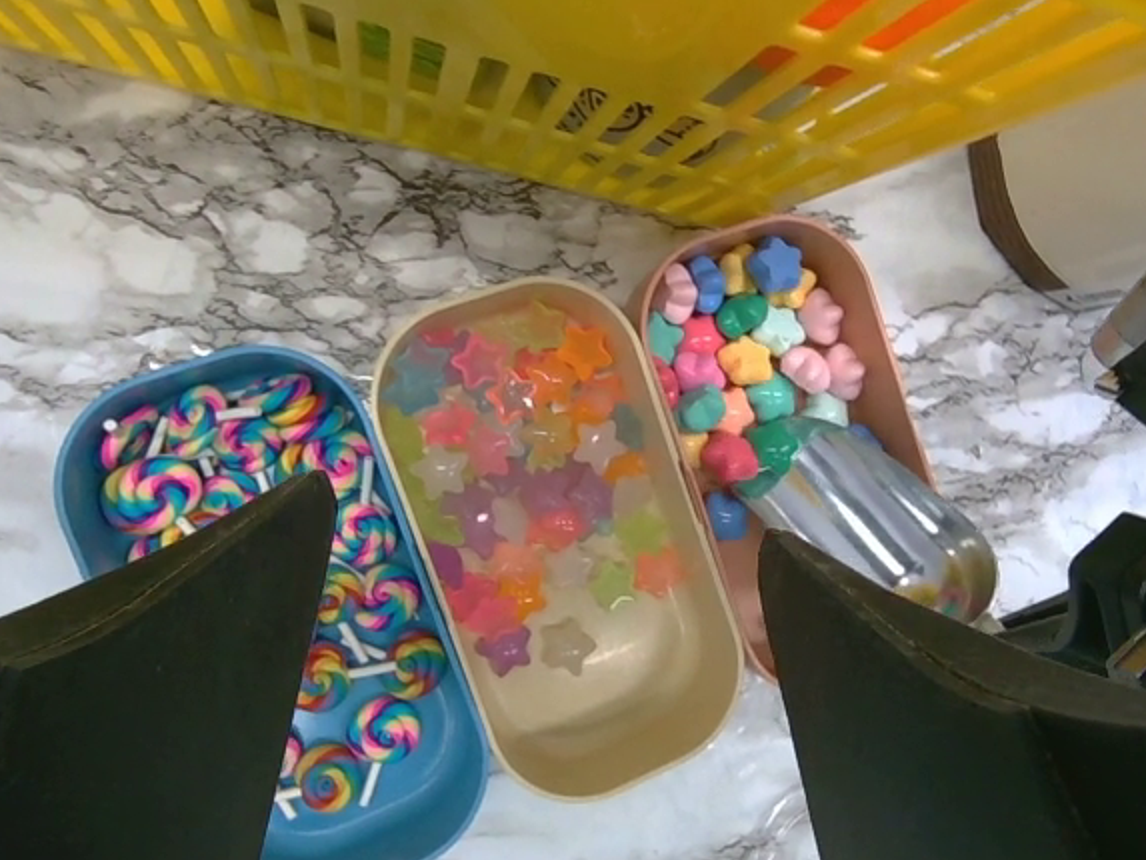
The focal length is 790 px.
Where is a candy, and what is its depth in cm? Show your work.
Pixel: (747, 365)
Opposite edges: (723, 369), (771, 353)
Size in the image = √((771 − 723)² + (369 − 353)²) = 51 px
Real size ≈ 2.2 cm
Distance from the camera = focal length × real size ÷ size in the image = 790 × 2.2 ÷ 51 = 34.1 cm
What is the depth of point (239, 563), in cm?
11.6
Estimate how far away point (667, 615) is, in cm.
33.2
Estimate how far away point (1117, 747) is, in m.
0.053
